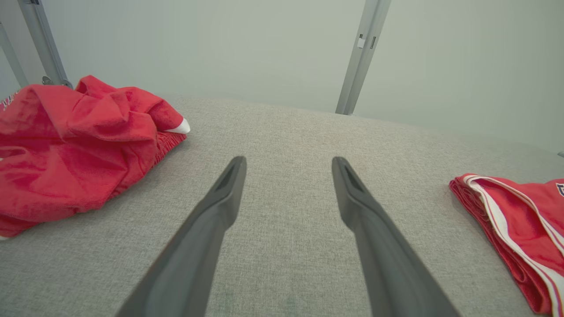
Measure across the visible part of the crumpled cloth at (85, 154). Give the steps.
Real span ≈ 11.0 cm
Endpoints: (62, 85), (102, 205)
Span in pixels = √((102 - 62)² + (205 - 85)²) = 126 px
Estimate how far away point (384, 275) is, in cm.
5.8
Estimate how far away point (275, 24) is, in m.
0.635
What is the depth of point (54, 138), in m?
0.194
